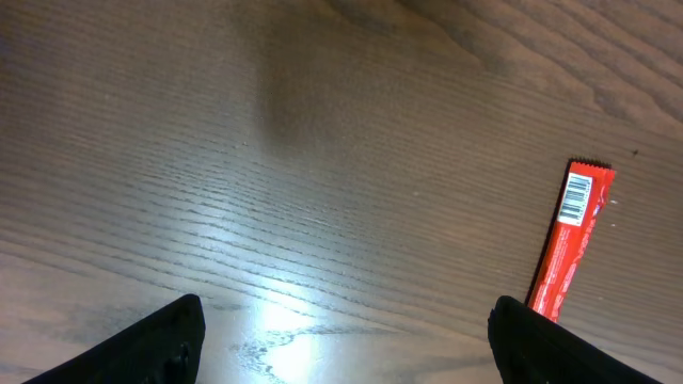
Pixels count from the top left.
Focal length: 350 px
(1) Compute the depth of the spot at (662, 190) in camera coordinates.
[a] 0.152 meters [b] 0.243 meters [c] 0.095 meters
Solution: b
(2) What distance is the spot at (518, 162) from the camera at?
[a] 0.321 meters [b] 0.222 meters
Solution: b
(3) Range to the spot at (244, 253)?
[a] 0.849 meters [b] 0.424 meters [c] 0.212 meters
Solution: c
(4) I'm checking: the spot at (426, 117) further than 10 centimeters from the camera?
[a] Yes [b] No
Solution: a
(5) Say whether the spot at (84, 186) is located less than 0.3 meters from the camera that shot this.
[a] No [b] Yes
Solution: b
